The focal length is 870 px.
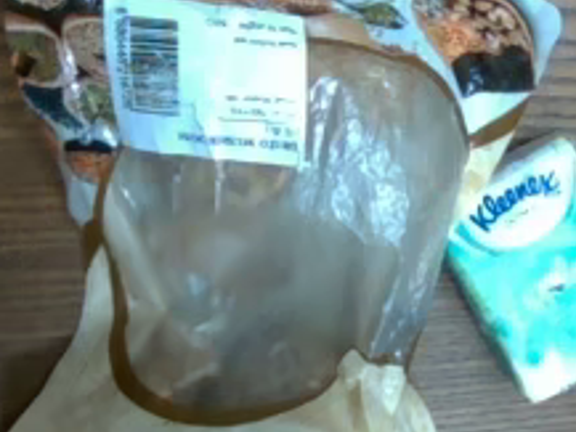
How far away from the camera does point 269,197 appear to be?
0.796 feet

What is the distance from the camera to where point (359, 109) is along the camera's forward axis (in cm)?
23.6

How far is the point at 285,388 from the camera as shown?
0.821 feet

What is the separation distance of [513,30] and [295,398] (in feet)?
0.399

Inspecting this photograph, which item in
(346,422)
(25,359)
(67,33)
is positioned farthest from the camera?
(25,359)

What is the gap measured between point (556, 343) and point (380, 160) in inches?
3.38

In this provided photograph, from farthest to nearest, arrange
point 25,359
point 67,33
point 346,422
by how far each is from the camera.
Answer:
point 25,359
point 346,422
point 67,33

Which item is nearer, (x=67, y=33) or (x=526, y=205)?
(x=67, y=33)

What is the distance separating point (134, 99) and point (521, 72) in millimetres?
107

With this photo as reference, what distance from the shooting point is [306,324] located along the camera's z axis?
0.252 meters

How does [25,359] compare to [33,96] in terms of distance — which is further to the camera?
[25,359]

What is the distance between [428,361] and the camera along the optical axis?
29.6 centimetres

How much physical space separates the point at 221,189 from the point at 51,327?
0.084 metres

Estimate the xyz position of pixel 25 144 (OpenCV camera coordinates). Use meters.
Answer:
(-0.077, -0.020, 0.279)

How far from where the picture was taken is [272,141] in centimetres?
23.1

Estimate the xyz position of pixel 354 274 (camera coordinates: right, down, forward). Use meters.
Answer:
(0.019, 0.017, 0.247)

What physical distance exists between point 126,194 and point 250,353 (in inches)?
2.25

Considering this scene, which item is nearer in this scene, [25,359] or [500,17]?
[500,17]

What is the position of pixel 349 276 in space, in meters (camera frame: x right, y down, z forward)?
(0.018, 0.018, 0.247)

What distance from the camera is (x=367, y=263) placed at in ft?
0.806

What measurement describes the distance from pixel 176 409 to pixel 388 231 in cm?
8.0

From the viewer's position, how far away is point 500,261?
26.5 cm

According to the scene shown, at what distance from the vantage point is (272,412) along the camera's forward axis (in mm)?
248
